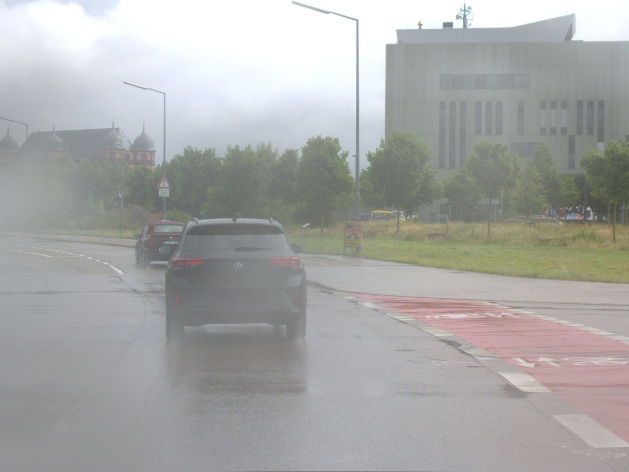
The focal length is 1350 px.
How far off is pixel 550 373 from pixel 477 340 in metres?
3.81

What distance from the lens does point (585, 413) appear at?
10.4 meters

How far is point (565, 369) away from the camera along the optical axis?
13670 mm

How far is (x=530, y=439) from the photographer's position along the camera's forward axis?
363 inches

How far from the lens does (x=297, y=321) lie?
52.7ft

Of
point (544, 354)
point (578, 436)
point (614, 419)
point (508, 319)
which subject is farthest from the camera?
point (508, 319)

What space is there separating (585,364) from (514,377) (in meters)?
1.51

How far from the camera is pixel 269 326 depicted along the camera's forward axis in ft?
52.6

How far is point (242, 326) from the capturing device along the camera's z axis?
630 inches

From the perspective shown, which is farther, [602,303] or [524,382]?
[602,303]

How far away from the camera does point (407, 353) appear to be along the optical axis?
15.6 metres

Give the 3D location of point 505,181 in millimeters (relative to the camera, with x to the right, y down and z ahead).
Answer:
(10009, -2852, 70527)

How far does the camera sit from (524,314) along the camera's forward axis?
70.9ft

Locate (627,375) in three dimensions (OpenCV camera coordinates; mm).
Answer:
(2996, 1321, 12869)

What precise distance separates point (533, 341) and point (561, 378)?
3.20m

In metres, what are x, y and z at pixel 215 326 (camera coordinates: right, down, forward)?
(-1.17, 1.06, 15.90)

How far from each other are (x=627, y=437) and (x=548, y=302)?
14.9 meters

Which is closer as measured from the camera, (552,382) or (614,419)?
(614,419)

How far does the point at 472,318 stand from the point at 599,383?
323 inches

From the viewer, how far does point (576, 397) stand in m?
11.5

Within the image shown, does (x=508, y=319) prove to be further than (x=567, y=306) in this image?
No

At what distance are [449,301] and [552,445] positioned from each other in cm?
1602

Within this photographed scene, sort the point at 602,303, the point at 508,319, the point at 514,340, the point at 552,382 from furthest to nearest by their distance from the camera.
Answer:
the point at 602,303, the point at 508,319, the point at 514,340, the point at 552,382
